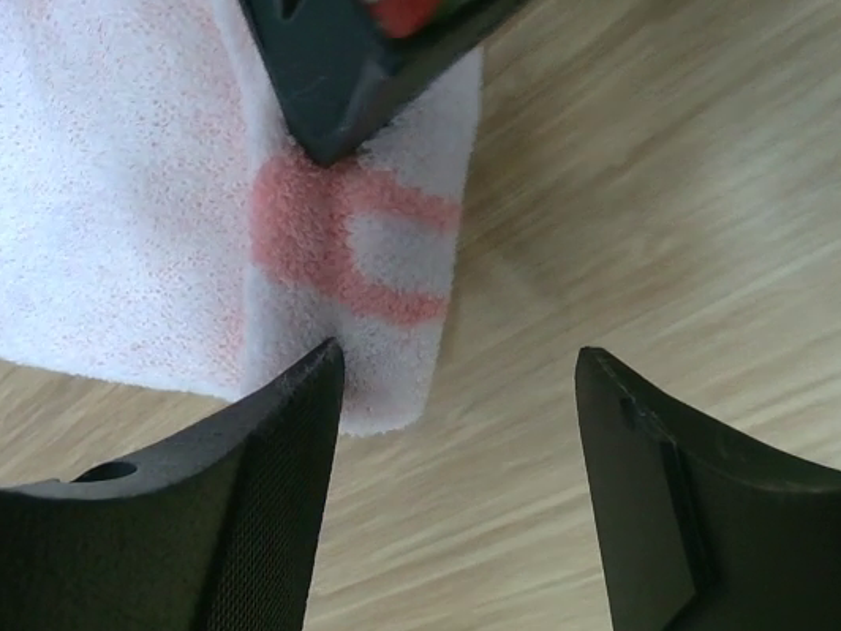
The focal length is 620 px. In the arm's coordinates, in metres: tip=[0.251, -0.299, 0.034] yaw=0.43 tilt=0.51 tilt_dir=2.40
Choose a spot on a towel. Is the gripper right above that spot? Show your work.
Towel: pixel (163, 242)
Spot straight below the gripper: (482, 317)
Error right in the picture ≈ -0.079 m
Error up in the picture ≈ 0.023 m
Picture right, in the arm's axes = (cos(yaw), sin(yaw)) = (cos(0.43), sin(0.43)) = (0.909, 0.417)
Picture up, in the arm's axes = (-sin(yaw), cos(yaw)) = (-0.417, 0.909)
Move = error right · picture right + error up · picture up = -0.079 · (0.909, 0.417) + 0.023 · (-0.417, 0.909) = (-0.081, -0.012) m
Goal = tip + move = (0.251, -0.299) + (-0.081, -0.012) = (0.170, -0.311) m
Distance to move = √((-0.081)² + (-0.012)²) = 0.082 m
Lined up (within 0.02 m)? 0.082 ≥ 0.02, so no
